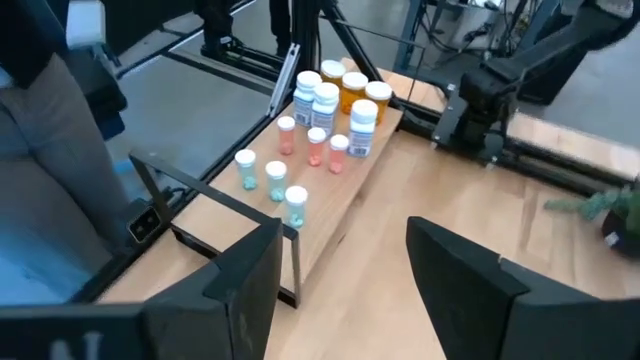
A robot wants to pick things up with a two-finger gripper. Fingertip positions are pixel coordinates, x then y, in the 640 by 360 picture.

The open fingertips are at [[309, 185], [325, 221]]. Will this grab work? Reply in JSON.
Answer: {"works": false, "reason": "slips"}

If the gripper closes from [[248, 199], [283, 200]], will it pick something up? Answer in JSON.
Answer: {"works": false, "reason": "finger_hits_object"}

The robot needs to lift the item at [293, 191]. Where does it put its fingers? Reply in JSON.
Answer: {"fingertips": [[278, 207], [313, 209]]}

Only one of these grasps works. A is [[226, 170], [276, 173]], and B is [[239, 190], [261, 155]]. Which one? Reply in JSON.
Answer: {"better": "B", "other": "blocked"}

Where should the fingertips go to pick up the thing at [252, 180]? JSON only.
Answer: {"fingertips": [[230, 173], [263, 168]]}

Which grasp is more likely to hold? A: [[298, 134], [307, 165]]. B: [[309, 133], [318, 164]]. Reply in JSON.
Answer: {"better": "B", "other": "blocked"}

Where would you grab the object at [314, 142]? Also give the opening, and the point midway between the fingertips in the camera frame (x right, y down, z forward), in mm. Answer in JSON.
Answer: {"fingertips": [[300, 148], [330, 148]], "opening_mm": 45, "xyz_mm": [-5, -47, 498]}

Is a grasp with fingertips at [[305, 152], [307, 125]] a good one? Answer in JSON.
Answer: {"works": false, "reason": "misses"}

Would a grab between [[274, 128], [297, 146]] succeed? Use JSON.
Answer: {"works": true}

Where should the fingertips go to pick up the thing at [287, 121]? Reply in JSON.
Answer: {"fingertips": [[272, 136], [300, 137]]}

